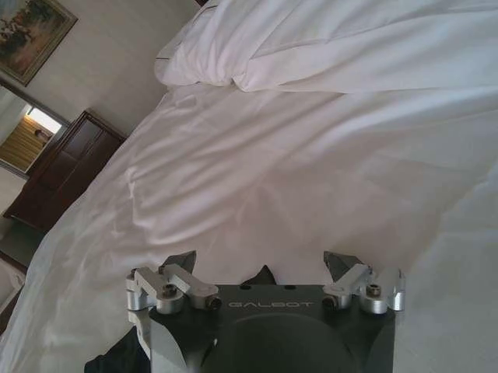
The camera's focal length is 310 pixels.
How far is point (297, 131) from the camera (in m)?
0.34
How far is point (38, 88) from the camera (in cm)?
286.6
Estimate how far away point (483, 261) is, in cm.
14.9
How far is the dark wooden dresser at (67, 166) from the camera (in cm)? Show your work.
Real span ≈ 115.1 cm
Edge pixels: (23, 222), (103, 122)
Span in pixels = √((103 − 23)² + (222 − 122)²) = 128 px
Depth = focal length × real span / span in pixels = 310 × 115.1 / 128 = 278.8 cm
